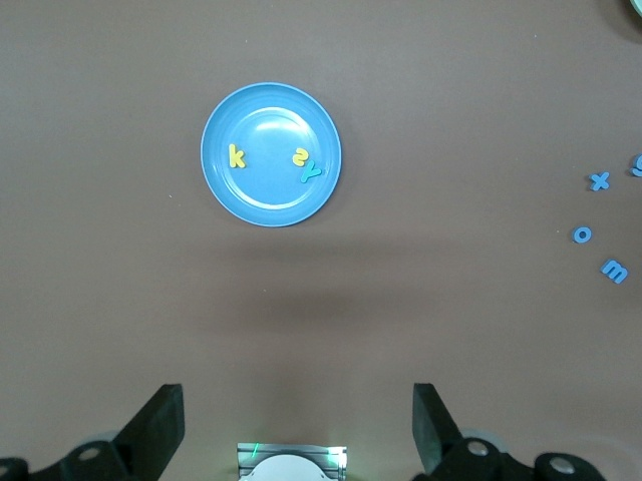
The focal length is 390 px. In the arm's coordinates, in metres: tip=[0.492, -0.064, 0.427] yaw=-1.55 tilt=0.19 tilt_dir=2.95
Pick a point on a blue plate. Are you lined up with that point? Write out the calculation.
Blue plate: at (271, 145)
Spot straight below the gripper: (328, 208)
Gap right in the picture: about -0.079 m
Gap up in the picture: about 0.093 m
Picture right, in the arm's axes = (cos(yaw), sin(yaw)) = (cos(-1.55), sin(-1.55)) = (0.021, -1.000)
Picture up, in the arm's axes = (-sin(yaw), cos(yaw)) = (1.000, 0.021)
Move = gap right * picture right + gap up * picture up = -0.079 * (0.021, -1.000) + 0.093 * (1.000, 0.021) = (0.091, 0.081) m
Target = tip + move = (0.492, -0.064) + (0.091, 0.081) = (0.583, 0.017) m
Distance to move = sqrt(0.091^2 + 0.081^2) = 0.122 m
Lined up (within 0.02 m)? 0.122 >= 0.02, so no
